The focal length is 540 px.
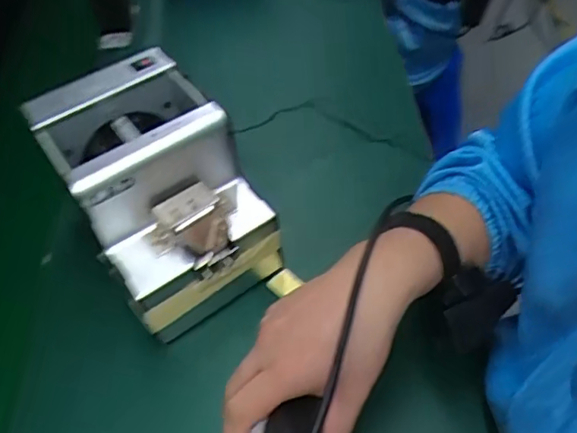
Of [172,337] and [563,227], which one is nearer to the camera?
[563,227]

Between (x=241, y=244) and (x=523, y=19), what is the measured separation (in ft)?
3.13

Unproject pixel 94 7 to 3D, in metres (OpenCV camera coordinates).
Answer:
(-0.265, -0.285, 0.742)

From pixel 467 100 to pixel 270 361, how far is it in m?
0.92

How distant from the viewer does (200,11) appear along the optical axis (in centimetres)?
84.6

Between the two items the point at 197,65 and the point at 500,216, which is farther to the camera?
the point at 197,65

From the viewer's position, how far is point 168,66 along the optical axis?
1.474ft

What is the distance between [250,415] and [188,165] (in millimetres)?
194

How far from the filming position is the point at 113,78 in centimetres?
45.1

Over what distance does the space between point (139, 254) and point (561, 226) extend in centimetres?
29.4

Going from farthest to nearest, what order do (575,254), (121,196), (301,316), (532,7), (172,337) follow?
(532,7) → (172,337) → (121,196) → (301,316) → (575,254)

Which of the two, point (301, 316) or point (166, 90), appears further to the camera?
point (166, 90)

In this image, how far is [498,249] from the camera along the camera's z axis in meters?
0.40

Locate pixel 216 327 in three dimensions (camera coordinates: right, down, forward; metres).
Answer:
(-0.062, 0.096, 0.469)

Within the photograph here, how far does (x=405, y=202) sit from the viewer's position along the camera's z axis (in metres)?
0.45

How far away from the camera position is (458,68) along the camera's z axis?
1002mm

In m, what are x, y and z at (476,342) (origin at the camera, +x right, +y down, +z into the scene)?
(0.127, 0.085, 0.368)

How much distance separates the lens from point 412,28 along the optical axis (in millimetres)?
1082

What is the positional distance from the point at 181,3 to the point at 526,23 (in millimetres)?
720

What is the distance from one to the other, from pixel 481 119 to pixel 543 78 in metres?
0.87

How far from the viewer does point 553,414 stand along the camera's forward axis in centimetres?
29.8

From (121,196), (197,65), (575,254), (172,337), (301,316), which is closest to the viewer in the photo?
(575,254)

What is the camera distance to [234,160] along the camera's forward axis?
18.33 inches
